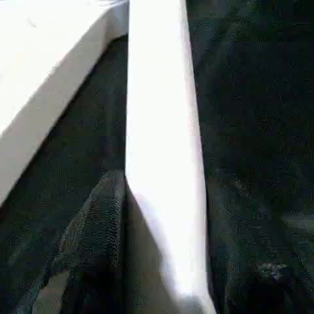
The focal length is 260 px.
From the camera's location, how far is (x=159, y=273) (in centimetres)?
8.2

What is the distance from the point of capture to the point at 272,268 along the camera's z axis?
6.3 centimetres

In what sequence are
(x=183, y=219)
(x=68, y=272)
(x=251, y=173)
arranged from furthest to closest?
(x=251, y=173)
(x=183, y=219)
(x=68, y=272)

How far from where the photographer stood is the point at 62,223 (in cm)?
16.1

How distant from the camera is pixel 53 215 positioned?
165 mm

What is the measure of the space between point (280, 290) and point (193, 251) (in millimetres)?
30

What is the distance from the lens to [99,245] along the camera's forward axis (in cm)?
6.7

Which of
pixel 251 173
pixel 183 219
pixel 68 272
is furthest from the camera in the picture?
pixel 251 173

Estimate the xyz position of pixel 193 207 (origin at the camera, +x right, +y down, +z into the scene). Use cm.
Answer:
(1.2, 1.8, 9.0)

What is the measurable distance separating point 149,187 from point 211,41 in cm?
27.3

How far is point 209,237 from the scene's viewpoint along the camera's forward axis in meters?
0.091

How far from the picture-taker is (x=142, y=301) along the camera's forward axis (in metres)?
0.081

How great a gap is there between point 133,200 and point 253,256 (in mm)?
44

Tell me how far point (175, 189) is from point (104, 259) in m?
0.036

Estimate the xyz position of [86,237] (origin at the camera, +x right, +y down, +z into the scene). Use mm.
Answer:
(-19, 22, 69)

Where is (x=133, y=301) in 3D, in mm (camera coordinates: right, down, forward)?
(-7, 46, 82)

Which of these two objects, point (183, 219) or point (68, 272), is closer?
point (68, 272)

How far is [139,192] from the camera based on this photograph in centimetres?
9.3

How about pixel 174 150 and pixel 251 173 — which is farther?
pixel 251 173

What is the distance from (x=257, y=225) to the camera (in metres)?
0.075
